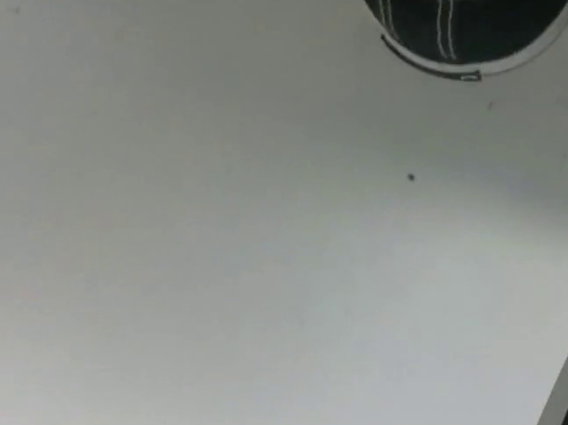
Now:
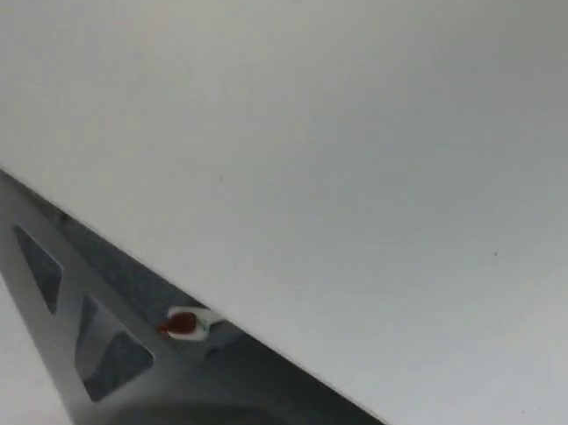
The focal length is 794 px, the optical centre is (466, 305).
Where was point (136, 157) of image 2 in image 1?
out of view
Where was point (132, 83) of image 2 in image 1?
out of view
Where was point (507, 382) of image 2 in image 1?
out of view
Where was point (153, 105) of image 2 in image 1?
out of view
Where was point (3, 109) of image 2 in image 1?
out of view
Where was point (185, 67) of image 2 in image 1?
out of view
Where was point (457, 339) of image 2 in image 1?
out of view
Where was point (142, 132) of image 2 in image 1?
out of view
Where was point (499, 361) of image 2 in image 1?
out of view
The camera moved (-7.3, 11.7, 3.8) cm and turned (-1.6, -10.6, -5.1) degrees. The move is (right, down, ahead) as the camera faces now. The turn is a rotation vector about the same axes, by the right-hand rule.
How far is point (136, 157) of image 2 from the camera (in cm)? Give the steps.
In image 1: out of view, so can't triangulate
Depth by eye ≈ 39.9 cm
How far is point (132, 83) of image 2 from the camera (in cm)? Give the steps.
In image 1: out of view, so can't triangulate
Depth by eye ≈ 39.8 cm
